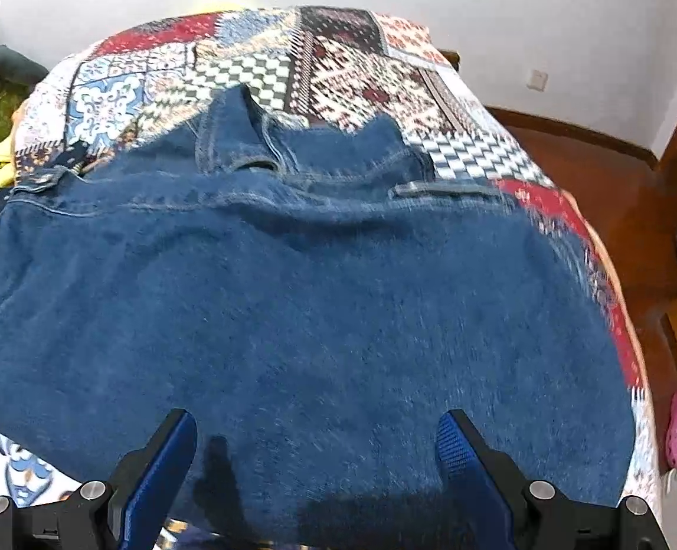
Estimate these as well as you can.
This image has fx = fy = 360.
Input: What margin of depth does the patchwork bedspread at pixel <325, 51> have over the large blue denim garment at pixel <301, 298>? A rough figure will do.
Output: 0.26 m
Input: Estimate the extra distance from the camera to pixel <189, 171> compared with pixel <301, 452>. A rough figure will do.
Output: 0.11 m
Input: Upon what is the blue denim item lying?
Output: The blue denim item is lying on a multicoloured fabric cover.
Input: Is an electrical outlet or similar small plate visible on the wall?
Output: Yes, it is.
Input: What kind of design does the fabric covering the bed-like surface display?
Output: It displays a patchwork of varied patterns, including checkered squares and ornate motifs.
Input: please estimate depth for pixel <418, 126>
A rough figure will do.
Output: 0.39 m
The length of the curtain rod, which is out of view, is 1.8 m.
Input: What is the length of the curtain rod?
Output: The length of the curtain rod is 1.8 m.
